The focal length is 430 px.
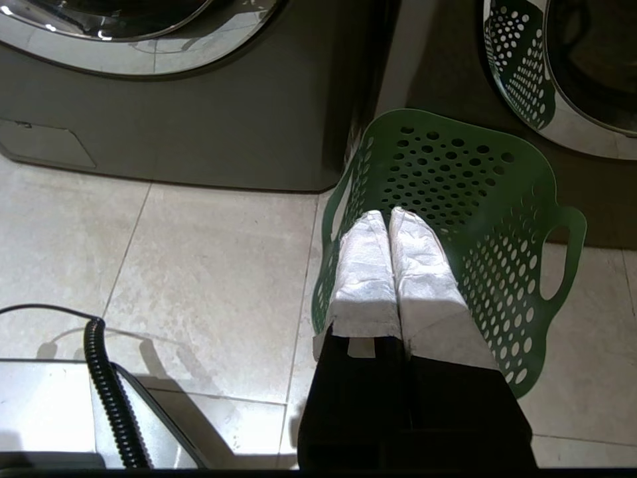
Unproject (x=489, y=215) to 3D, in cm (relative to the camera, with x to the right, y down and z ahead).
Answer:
(29.7, -4.1, 72.4)

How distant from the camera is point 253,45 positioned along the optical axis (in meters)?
0.571

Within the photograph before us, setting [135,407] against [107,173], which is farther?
[107,173]

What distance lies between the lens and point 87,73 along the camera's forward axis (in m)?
0.638

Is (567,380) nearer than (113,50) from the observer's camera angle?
No

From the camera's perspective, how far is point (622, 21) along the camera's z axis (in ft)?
1.440

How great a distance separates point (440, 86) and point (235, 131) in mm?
344

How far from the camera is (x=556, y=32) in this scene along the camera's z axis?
0.460 m

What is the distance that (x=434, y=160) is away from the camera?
2.228 ft

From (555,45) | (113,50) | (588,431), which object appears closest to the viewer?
(555,45)

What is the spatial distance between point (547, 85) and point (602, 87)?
0.079 metres

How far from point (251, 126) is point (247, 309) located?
0.325m

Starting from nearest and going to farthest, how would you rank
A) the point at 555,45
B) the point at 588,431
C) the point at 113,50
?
the point at 555,45 < the point at 113,50 < the point at 588,431

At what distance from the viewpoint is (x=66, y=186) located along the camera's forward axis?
0.890m

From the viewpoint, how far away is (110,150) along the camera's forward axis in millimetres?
807

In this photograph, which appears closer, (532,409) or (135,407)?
(135,407)

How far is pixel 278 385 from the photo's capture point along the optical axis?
2.445 feet

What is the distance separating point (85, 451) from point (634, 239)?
1.003 m

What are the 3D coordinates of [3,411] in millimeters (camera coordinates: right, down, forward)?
(-332, 183, 477)

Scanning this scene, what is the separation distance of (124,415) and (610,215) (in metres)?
0.841

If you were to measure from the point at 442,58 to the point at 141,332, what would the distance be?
65.7 cm

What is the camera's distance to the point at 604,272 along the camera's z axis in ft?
2.837

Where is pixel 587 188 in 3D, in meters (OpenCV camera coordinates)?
(0.455, -0.086, 0.689)
